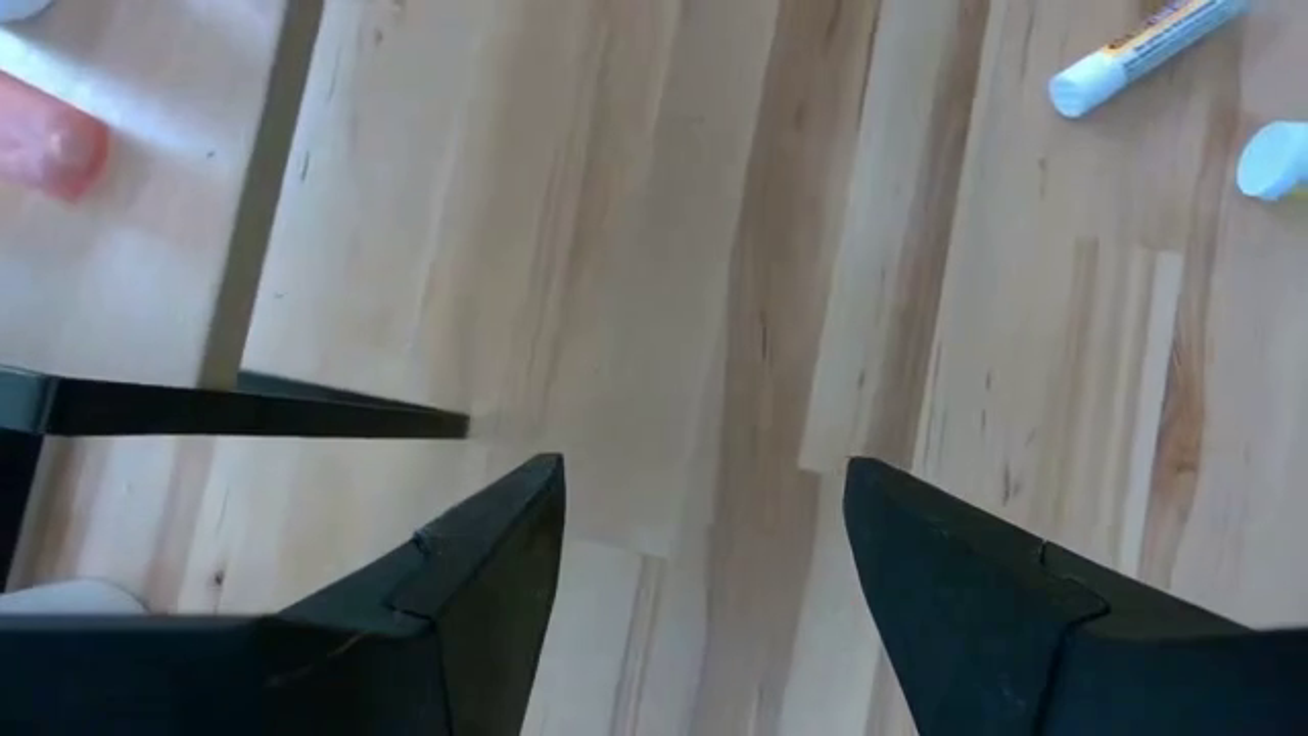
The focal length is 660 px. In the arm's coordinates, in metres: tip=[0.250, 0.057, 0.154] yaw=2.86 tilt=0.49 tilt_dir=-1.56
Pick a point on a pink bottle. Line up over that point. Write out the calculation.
Pink bottle: pixel (52, 135)
Where the gripper would land: (748, 468)
Error right in the picture ≈ -0.152 m
Error up in the picture ≈ 0.080 m
Picture right, in the arm's axes = (cos(yaw), sin(yaw)) = (cos(2.86), sin(2.86)) = (-0.961, 0.278)
Picture up, in the arm's axes = (-sin(yaw), cos(yaw)) = (-0.278, -0.961)
Move = error right × picture right + error up × picture up = -0.152 × (-0.961, 0.278) + 0.080 × (-0.278, -0.961) = (0.124, -0.119) m
Target = tip + move = (0.250, 0.057) + (0.124, -0.119) = (0.374, -0.062) m
Distance to move = √(0.124² + (-0.119)²) = 0.172 m
Lined up before moving (within 0.02 m)? 0.172 ≥ 0.02, so no
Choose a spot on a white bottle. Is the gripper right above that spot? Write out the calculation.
White bottle: pixel (1096, 78)
Where the gripper would land: (748, 468)
Error right in the picture ≈ 0.137 m
Error up in the picture ≈ 0.148 m
Picture right, in the arm's axes = (cos(yaw), sin(yaw)) = (cos(2.86), sin(2.86)) = (-0.961, 0.278)
Picture up, in the arm's axes = (-sin(yaw), cos(yaw)) = (-0.278, -0.961)
Move = error right × picture right + error up × picture up = 0.137 × (-0.961, 0.278) + 0.148 × (-0.278, -0.961) = (-0.173, -0.104) m
Target = tip + move = (0.250, 0.057) + (-0.173, -0.104) = (0.077, -0.047) m
Distance to move = √((-0.173)² + (-0.104)²) = 0.202 m
Lined up (within 0.02 m)? 0.202 ≥ 0.02, so no
